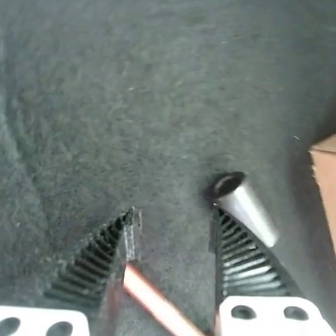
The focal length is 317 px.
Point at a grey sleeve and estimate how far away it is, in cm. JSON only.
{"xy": [241, 204], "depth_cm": 14.3}
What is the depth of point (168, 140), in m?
0.15
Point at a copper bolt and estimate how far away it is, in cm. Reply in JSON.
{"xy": [149, 301], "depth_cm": 15.6}
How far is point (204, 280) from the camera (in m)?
0.17
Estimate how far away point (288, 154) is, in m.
0.17
